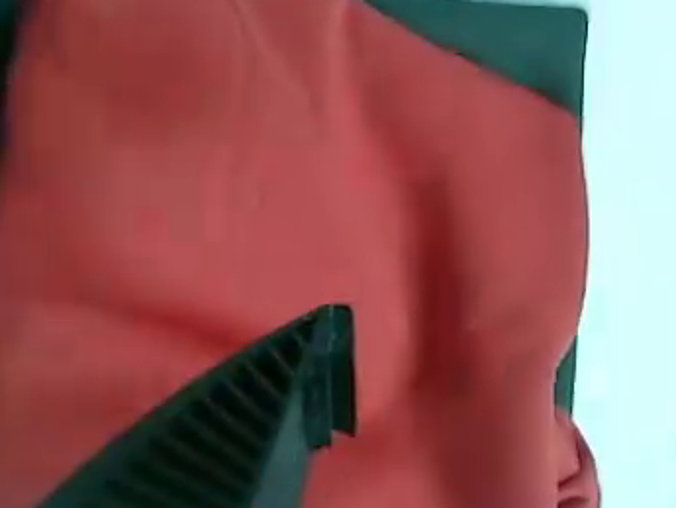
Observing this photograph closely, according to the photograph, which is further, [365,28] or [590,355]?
[590,355]

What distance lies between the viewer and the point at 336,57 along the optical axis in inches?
7.85

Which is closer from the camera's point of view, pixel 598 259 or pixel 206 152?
pixel 206 152

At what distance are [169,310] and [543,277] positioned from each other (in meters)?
0.09

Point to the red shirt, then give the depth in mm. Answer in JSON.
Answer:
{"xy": [232, 252], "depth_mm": 198}

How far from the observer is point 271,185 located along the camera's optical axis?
199 mm

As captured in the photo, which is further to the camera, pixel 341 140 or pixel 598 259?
pixel 598 259

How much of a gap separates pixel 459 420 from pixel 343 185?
0.06 meters

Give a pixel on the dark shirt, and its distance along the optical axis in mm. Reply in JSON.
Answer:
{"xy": [516, 42], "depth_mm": 222}

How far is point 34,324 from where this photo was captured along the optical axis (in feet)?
0.60

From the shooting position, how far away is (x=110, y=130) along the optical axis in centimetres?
18.5

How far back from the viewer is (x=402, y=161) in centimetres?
20.8

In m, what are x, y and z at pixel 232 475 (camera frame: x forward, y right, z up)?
(0.099, -0.011, -0.024)

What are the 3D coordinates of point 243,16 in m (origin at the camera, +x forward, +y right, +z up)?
(0.191, -0.020, 0.051)

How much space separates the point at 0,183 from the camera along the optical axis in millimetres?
186

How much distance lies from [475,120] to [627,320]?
0.276ft

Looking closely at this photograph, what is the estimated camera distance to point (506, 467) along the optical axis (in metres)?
0.21

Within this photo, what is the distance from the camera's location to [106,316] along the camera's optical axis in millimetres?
187

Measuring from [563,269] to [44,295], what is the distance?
119mm
